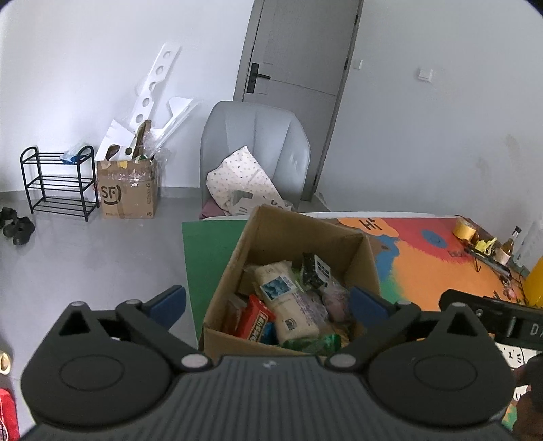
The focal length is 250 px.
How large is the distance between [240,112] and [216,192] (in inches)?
14.18

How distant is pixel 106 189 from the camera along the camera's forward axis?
138.3 cm

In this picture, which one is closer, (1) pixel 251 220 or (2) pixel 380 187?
(1) pixel 251 220

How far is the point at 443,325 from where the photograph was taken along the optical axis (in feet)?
0.218

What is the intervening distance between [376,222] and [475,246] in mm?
377

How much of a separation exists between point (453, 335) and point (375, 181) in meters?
1.679

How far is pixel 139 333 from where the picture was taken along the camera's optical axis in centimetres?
6.9

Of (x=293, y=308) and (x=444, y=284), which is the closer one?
(x=293, y=308)

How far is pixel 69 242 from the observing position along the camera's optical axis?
1219 mm

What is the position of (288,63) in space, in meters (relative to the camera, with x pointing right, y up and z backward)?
(0.146, 1.210, -1.579)

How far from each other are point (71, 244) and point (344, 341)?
162.0 cm

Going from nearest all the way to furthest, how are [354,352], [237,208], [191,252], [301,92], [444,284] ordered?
[354,352], [191,252], [444,284], [237,208], [301,92]

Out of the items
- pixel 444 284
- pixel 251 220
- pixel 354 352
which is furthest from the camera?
pixel 444 284

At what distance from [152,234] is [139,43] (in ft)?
4.258

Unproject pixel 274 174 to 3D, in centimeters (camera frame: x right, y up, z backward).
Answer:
(2.4, 23.3, -109.2)

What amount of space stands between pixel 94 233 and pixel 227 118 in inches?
44.90

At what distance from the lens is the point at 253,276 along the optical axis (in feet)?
1.019

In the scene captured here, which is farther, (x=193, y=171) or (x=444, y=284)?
(x=193, y=171)

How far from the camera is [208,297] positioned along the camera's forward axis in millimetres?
307

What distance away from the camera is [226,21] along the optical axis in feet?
4.192

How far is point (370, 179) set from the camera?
1.611 m

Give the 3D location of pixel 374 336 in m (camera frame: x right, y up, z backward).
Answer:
(0.033, -0.034, -0.070)

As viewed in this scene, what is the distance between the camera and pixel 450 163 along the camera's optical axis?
1.013 meters
